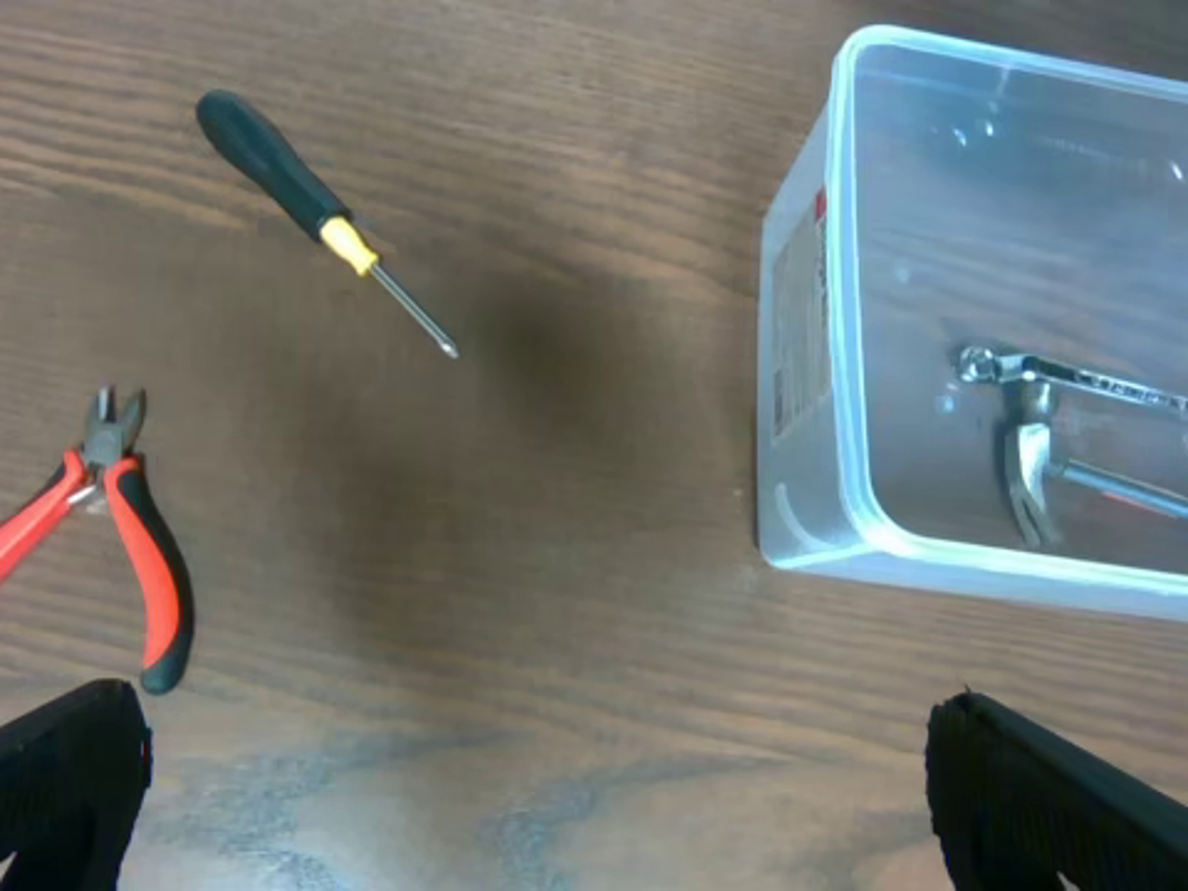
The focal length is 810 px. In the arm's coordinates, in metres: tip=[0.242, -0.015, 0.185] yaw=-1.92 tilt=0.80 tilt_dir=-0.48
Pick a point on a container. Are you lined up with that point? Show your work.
Container: pixel (1055, 209)
Spot straight below the gripper: (454, 729)
Offset right in the image: about 0.252 m
Offset up in the image: about 0.220 m
Image right, in the arm's axes = (cos(yaw), sin(yaw)) = (cos(-1.92), sin(-1.92)) = (-0.342, -0.940)
Image up, in the arm's axes = (-sin(yaw), cos(yaw)) = (0.940, -0.342)
Move = offset right * image right + offset up * image up = 0.252 * (-0.342, -0.940) + 0.220 * (0.940, -0.342) = (0.121, -0.312) m
Goal = tip + move = (0.242, -0.015) + (0.121, -0.312) = (0.363, -0.327) m
Distance to move = sqrt(0.121^2 + (-0.312)^2) = 0.335 m
Lined up (within 0.02 m)? 0.335 >= 0.02, so no
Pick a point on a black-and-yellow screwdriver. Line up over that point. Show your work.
Black-and-yellow screwdriver: pixel (246, 137)
Spot straight below the gripper: (454, 729)
Offset right in the image: about -0.098 m
Offset up in the image: about 0.228 m
Image right, in the arm's axes = (cos(yaw), sin(yaw)) = (cos(-1.92), sin(-1.92)) = (-0.342, -0.940)
Image up, in the arm's axes = (-sin(yaw), cos(yaw)) = (0.940, -0.342)
Move = offset right * image right + offset up * image up = -0.098 * (-0.342, -0.940) + 0.228 * (0.940, -0.342) = (0.248, 0.014) m
Goal = tip + move = (0.242, -0.015) + (0.248, 0.014) = (0.490, -0.001) m
Distance to move = sqrt(0.248^2 + 0.014^2) = 0.248 m
Lined up before the move (within 0.02 m)? 0.248 >= 0.02, so no
